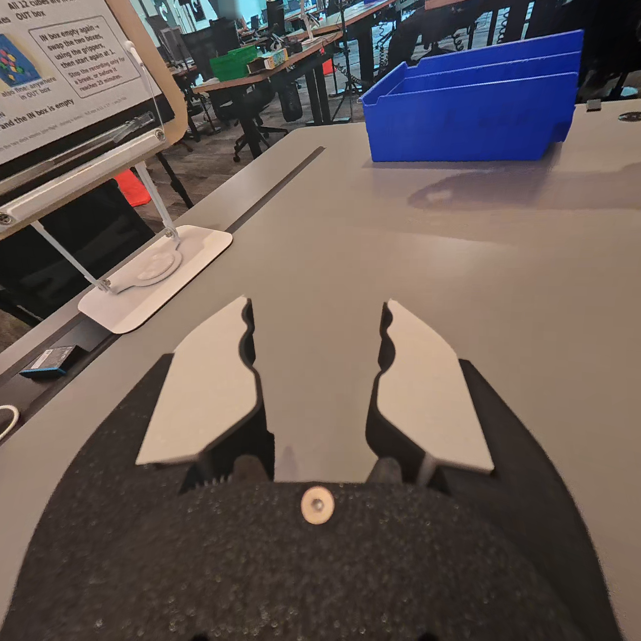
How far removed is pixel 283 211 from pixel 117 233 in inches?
36.36

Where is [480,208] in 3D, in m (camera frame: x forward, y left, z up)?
(0.356, -0.212, 0.148)

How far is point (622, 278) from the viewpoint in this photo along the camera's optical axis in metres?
0.25

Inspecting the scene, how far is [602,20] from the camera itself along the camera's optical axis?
50.29 inches

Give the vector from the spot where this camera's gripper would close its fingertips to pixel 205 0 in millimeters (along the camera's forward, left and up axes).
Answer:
(4523, 2001, 5537)

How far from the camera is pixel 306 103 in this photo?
383.7 cm

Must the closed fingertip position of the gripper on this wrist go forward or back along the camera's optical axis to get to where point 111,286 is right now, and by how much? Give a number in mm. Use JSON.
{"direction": "forward", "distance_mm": 282}

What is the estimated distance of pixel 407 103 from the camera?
41.0 centimetres

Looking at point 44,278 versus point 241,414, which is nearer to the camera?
point 241,414

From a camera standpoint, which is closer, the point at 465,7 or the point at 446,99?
the point at 446,99

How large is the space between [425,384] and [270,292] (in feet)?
0.93

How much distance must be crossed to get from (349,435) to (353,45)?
6.42 m

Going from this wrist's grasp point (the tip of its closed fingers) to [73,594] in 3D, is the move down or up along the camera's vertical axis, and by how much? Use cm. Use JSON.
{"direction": "down", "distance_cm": 5.2}

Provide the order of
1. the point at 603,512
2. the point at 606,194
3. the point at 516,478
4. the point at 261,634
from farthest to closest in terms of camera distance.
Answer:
the point at 606,194
the point at 603,512
the point at 516,478
the point at 261,634

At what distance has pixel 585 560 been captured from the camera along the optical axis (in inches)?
1.85

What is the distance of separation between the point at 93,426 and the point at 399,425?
331 millimetres

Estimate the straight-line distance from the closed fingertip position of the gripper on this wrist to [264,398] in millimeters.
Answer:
144

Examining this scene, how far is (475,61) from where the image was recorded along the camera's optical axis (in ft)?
1.59

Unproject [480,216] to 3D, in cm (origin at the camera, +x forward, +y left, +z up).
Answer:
(34.6, -20.6, 13.4)

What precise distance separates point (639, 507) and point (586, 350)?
106mm

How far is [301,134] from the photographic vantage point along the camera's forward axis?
28.41 inches

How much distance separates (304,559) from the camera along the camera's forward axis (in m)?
0.04

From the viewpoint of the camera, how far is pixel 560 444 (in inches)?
7.06

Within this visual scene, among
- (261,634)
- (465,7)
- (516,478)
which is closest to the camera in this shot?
(261,634)

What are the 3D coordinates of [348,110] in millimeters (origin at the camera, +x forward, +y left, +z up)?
(3190, -331, 2493)

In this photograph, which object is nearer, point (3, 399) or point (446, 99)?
point (3, 399)

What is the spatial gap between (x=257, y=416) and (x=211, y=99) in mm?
3436
